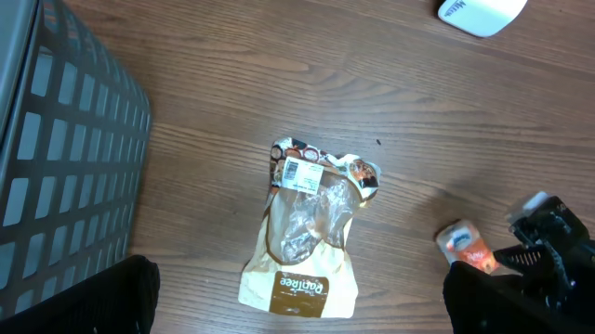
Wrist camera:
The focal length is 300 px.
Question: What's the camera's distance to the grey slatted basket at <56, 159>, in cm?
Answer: Maybe 19.3 centimeters.

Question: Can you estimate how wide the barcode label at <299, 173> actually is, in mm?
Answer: Around 48 millimeters, I'd say.

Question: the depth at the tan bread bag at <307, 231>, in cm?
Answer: Around 37.3 centimeters.

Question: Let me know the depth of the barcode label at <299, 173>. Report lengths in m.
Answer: I'd estimate 0.378 meters.

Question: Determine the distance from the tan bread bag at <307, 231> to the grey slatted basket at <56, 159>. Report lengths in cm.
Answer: Around 25.9 centimeters.

